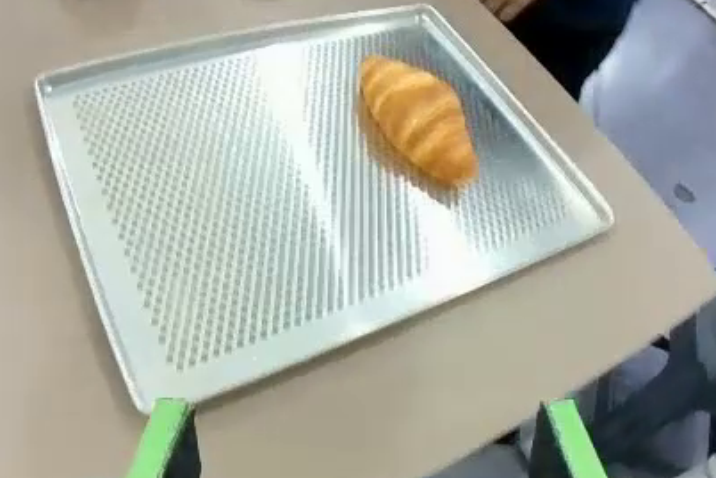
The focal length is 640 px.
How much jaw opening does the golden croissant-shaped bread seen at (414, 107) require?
0.066 metres
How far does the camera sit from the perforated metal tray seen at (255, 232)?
0.450 metres
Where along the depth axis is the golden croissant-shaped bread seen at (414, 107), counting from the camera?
0.500 metres
